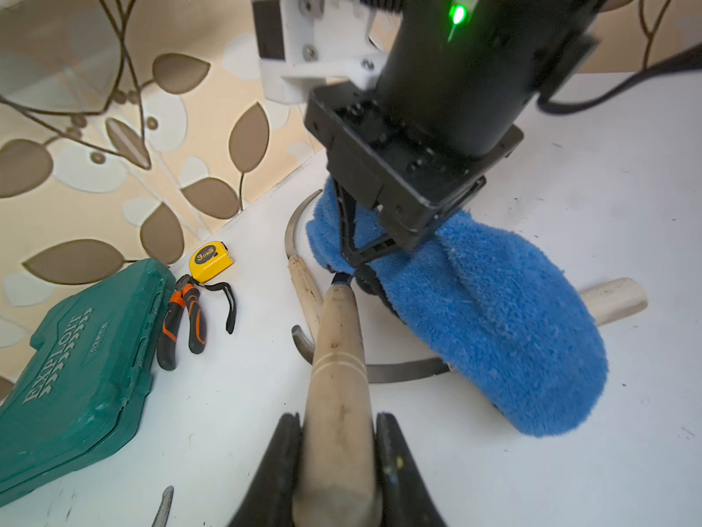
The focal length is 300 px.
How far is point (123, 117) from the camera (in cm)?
42.7
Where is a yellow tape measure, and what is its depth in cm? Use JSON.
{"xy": [212, 260], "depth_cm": 41.9}
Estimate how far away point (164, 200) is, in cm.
49.4
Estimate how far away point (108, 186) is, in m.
0.45
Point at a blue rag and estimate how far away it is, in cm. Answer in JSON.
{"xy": [478, 291], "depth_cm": 14.4}
